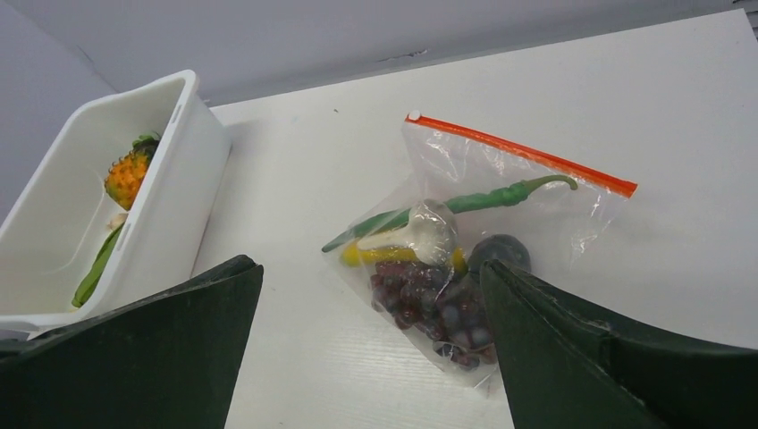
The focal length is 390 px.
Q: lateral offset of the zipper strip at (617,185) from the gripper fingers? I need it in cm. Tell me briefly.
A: Should be 21.5 cm to the right.
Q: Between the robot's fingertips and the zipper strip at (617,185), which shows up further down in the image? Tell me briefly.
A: In the image, the robot's fingertips appear further down.
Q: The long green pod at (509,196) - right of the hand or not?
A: yes
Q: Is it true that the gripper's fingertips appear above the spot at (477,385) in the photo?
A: Yes.
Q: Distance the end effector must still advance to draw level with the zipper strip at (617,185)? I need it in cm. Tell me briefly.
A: Around 15.5 cm forward.
